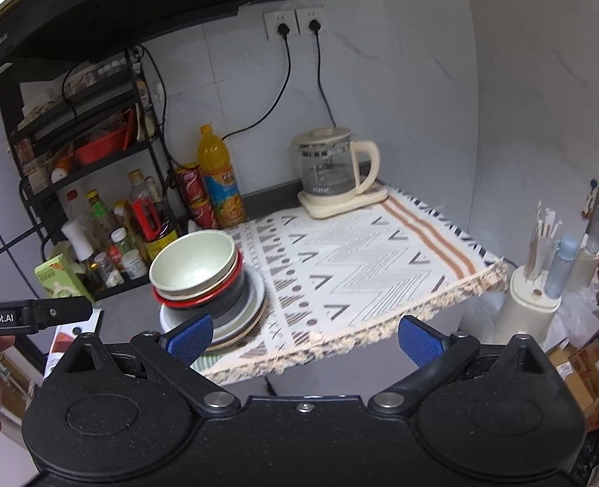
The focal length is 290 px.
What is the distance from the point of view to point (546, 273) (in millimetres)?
706

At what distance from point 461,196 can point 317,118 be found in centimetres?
75.9

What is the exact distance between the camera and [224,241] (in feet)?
1.591

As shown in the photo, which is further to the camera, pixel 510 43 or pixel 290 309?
pixel 510 43

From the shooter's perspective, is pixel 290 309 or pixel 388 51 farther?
pixel 388 51

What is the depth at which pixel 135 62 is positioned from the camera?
0.500 metres

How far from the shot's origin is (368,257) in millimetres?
570

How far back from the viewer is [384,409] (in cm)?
5.2

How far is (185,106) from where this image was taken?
25.66 inches

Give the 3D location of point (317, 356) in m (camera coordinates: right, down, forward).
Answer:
(0.027, 0.177, 0.432)

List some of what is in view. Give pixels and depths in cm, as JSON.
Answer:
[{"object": "white holder", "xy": [533, 301], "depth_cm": 64.3}]

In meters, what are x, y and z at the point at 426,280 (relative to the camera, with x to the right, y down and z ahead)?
(0.231, 0.067, 0.491)

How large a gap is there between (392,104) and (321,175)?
400 millimetres

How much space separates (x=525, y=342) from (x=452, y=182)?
1.173m

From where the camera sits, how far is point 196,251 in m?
0.508

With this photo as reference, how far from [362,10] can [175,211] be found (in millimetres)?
806

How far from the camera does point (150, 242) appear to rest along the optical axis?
0.597 meters
